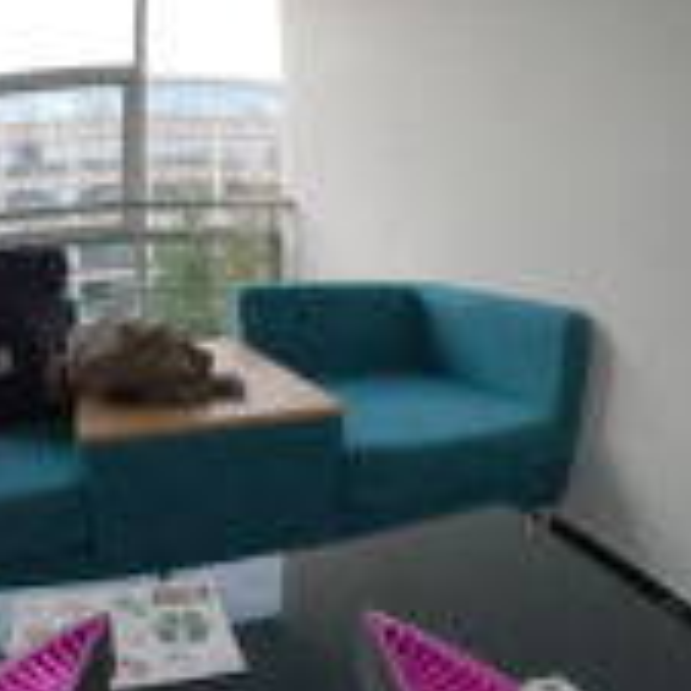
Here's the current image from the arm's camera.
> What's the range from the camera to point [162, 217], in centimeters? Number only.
275.2
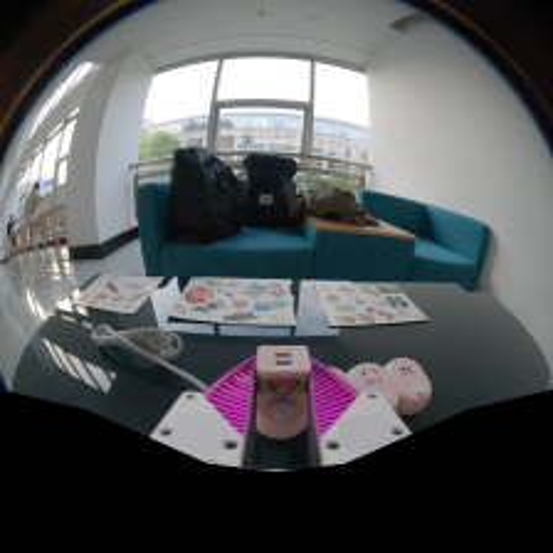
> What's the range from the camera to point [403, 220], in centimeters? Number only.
137.1
